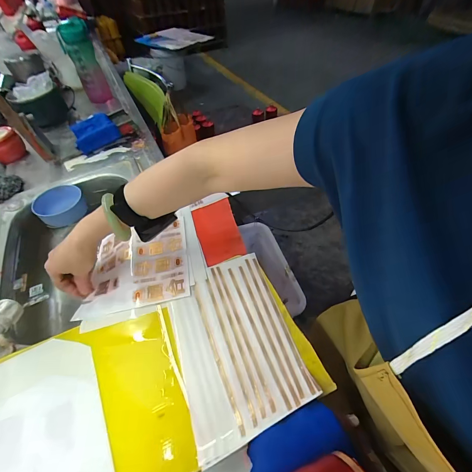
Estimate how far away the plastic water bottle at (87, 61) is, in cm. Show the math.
Edges: (67, 19), (101, 103)
Physical size ≈ 32.5 cm
Size in the image = sqrt((101 - 67)^2 + (103 - 19)^2) = 91 px
Focal length ≈ 260 px
Distance from the camera = focal length * physical size / size in the image = 260 * 32.5 / 91 = 92.9 cm
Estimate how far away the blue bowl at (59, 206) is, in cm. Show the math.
Edges: (31, 206), (87, 206)
Physical size ≈ 14.1 cm
Size in the image = 87 - 31 = 56 px
Distance from the camera = focal length * physical size / size in the image = 260 * 14.1 / 56 = 65.5 cm
